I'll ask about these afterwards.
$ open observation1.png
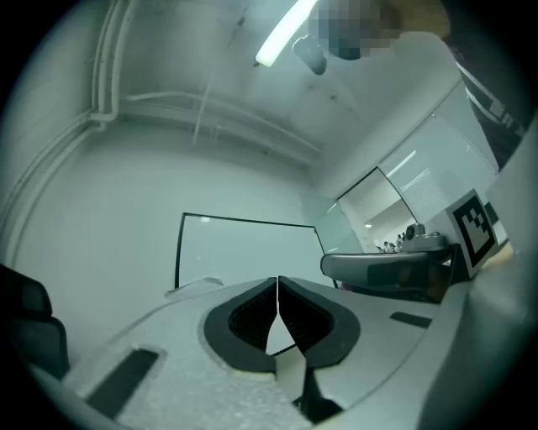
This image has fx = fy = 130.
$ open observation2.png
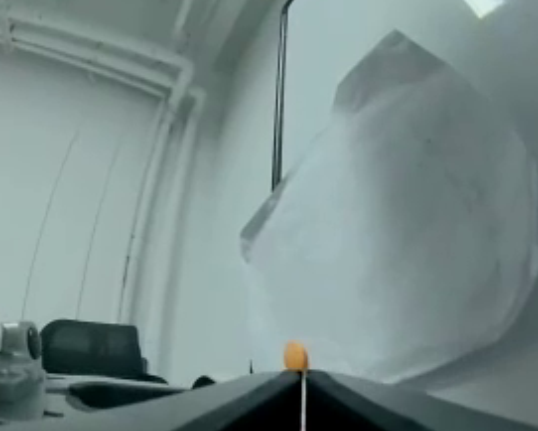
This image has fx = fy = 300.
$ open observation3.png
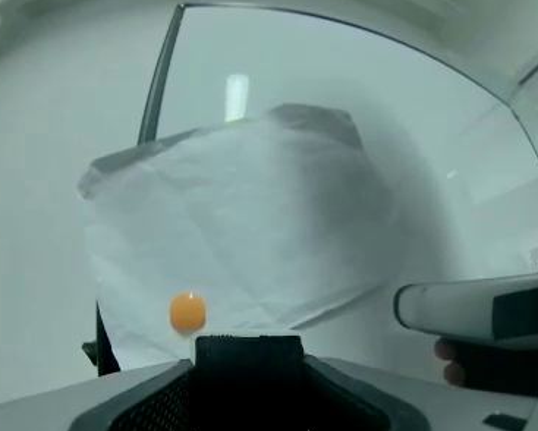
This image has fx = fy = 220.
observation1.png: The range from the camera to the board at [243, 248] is 2.7 feet.
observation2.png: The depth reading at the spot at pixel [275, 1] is 6.8 feet.
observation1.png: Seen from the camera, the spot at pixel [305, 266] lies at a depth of 3.2 feet.
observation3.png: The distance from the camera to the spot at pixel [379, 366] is 0.6 feet.
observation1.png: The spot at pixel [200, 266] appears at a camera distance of 2.0 feet.
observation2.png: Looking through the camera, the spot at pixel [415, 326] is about 0.5 feet away.
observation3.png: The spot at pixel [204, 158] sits 0.7 feet from the camera.
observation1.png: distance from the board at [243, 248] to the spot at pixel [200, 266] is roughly 1.0 feet
